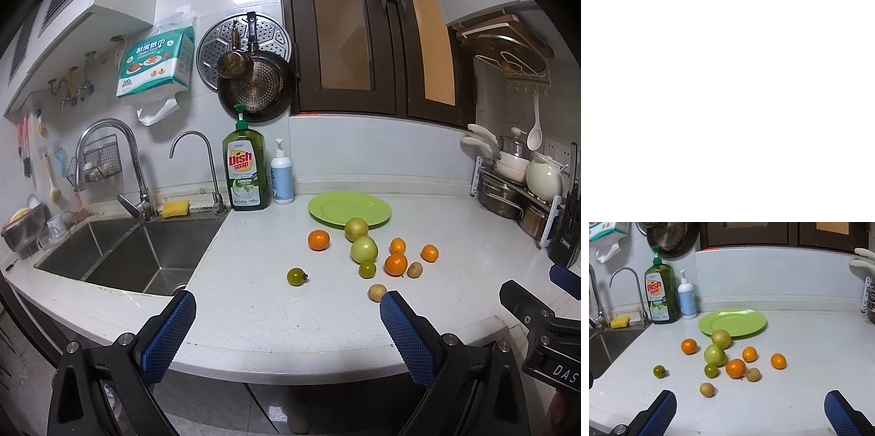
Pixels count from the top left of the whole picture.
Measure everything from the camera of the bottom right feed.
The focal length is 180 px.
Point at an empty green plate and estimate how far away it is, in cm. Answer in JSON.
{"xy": [732, 322], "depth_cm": 60.6}
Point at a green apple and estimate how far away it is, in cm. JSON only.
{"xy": [714, 355], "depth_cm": 37.7}
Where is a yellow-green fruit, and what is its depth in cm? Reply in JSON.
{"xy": [721, 338], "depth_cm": 44.1}
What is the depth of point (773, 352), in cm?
45.0
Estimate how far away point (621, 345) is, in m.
0.673
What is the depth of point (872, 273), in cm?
63.8
